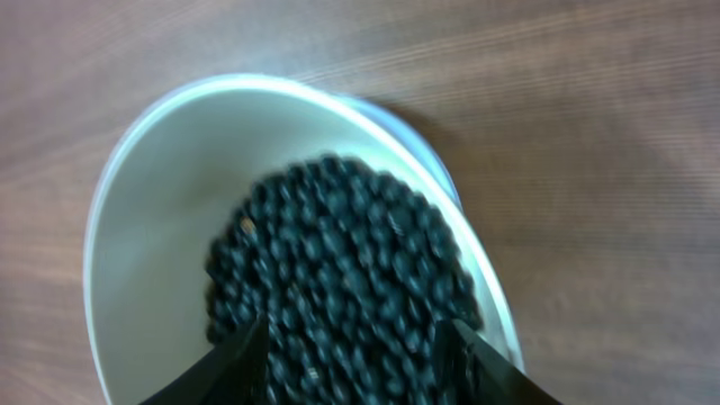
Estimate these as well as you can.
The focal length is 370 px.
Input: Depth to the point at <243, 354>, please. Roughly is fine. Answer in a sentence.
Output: From the viewpoint of this photo, the point at <243, 354> is 0.07 m away.
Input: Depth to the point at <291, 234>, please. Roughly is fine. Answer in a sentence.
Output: From the viewpoint of this photo, the point at <291, 234> is 0.16 m away.
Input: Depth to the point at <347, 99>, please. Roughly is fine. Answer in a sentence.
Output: From the viewpoint of this photo, the point at <347, 99> is 0.20 m away.
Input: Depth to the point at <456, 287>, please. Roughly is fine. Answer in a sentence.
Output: From the viewpoint of this photo, the point at <456, 287> is 0.13 m away.
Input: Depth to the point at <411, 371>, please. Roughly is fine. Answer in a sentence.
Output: From the viewpoint of this photo, the point at <411, 371> is 0.14 m away.
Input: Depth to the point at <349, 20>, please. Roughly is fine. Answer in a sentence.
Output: From the viewpoint of this photo, the point at <349, 20> is 0.20 m away.
